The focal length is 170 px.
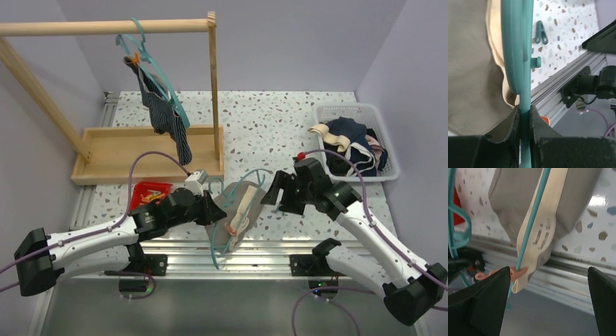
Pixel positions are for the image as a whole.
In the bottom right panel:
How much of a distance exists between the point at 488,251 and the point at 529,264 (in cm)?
21.3

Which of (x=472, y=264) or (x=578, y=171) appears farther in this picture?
(x=472, y=264)

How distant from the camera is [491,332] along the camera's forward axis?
104 millimetres

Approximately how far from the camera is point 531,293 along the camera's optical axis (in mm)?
426

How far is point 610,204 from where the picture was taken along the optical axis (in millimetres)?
214

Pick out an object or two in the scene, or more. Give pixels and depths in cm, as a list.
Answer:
- orange clip (519, 273): 27.7 cm

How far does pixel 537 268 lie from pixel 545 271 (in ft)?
0.22

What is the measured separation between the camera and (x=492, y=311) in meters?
0.11

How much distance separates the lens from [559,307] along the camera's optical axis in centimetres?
38.3

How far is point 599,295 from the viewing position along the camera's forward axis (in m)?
0.11

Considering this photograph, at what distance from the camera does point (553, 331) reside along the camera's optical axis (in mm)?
446

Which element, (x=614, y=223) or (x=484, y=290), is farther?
(x=614, y=223)

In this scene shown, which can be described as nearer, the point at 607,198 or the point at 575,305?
the point at 607,198

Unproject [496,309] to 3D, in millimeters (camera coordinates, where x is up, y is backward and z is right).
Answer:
(-37, -112, -23)

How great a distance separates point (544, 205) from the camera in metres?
0.26

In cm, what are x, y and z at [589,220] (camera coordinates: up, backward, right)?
(4.7, -24.4, 8.6)

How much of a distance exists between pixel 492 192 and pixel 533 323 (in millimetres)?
372

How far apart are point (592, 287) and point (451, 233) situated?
0.561 ft
